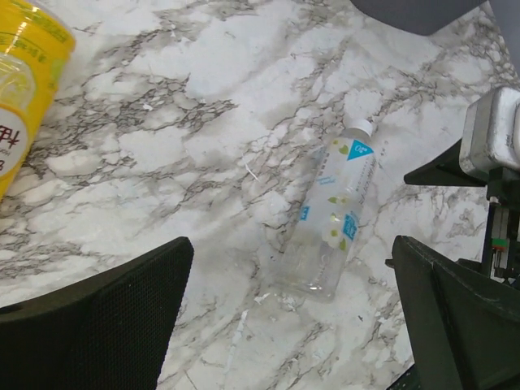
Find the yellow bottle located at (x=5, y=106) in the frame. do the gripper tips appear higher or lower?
lower

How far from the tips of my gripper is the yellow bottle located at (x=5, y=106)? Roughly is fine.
roughly 24cm

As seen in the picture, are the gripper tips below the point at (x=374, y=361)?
no

